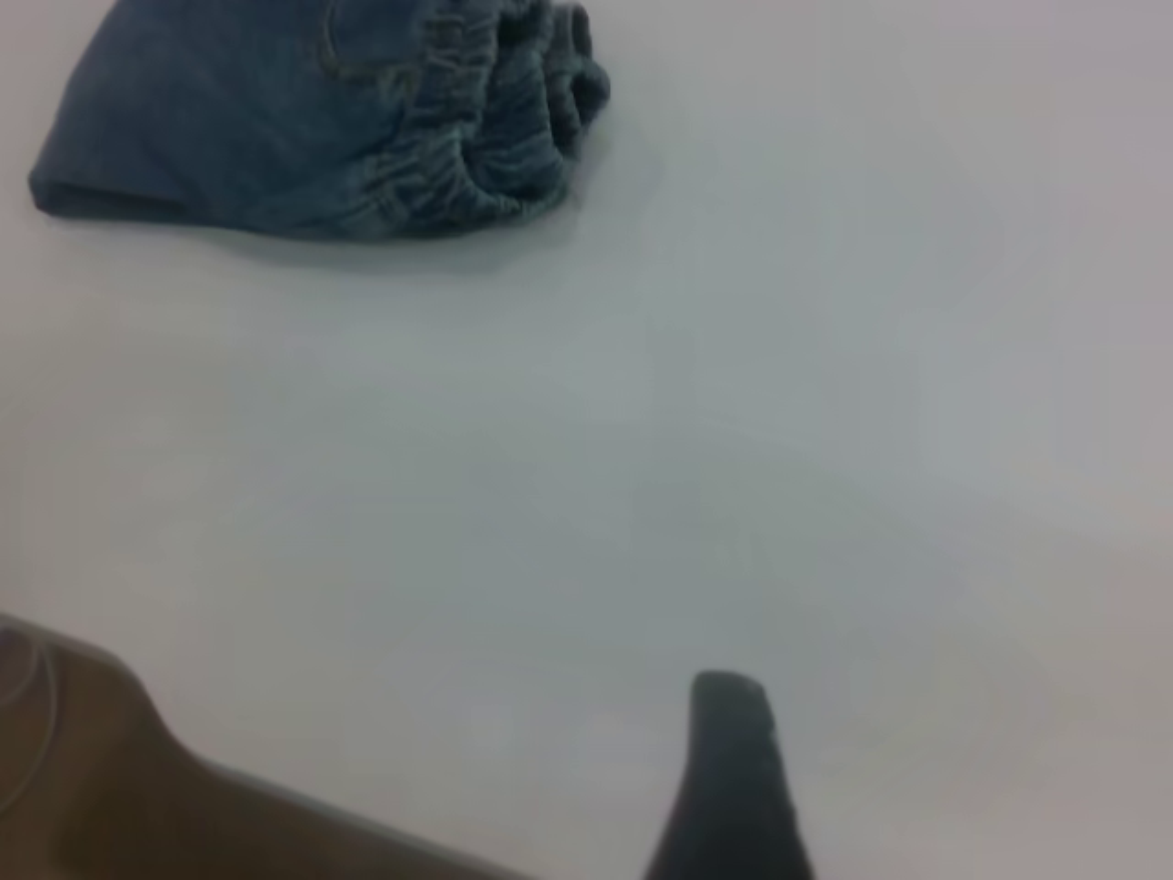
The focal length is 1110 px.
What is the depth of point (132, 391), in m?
0.494
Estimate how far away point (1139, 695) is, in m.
0.412
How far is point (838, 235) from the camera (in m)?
0.537
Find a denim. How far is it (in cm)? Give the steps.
Pixel: (279, 118)
Opposite edges: (57, 120), (592, 120)
Apparent size = 592 − 57 = 535 px
True size ≈ 25.6 cm
Depth = focal length × true size ÷ apparent size = 1110 × 25.6 ÷ 535 = 53.1 cm
